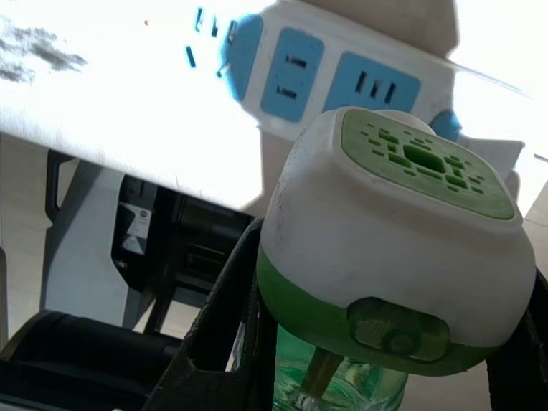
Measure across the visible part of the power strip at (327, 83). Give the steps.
Real span: about 16.5 cm
Edge pixels: (182, 27), (512, 155)
Span in pixels = sqrt((512 - 182)^2 + (155 - 27)^2) = 354 px
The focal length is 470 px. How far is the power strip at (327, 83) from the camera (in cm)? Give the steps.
Depth = focal length * real span / span in pixels = 470 * 16.5 / 354 = 21.9 cm
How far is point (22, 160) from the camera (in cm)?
107.7
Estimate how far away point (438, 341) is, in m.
0.09
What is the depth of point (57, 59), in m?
0.22
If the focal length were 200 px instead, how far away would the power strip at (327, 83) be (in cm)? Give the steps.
Depth = focal length * real span / span in pixels = 200 * 16.5 / 354 = 9.3 cm
